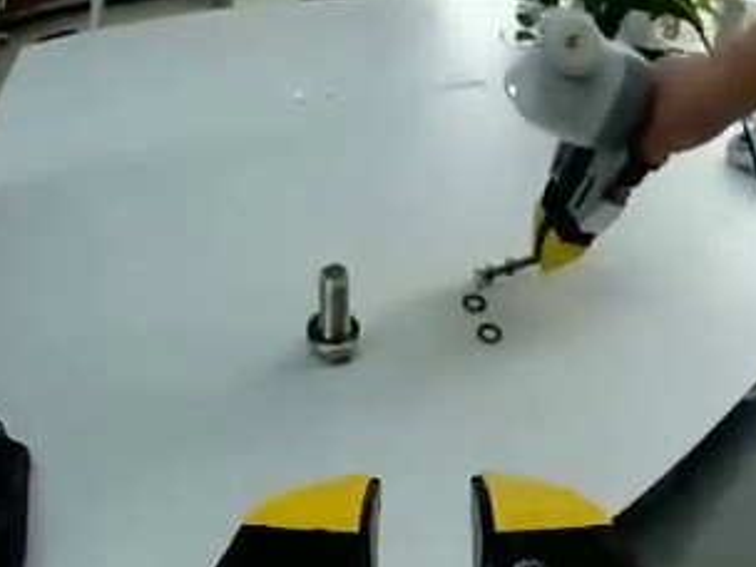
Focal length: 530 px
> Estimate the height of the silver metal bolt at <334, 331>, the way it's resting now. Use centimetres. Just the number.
6.7
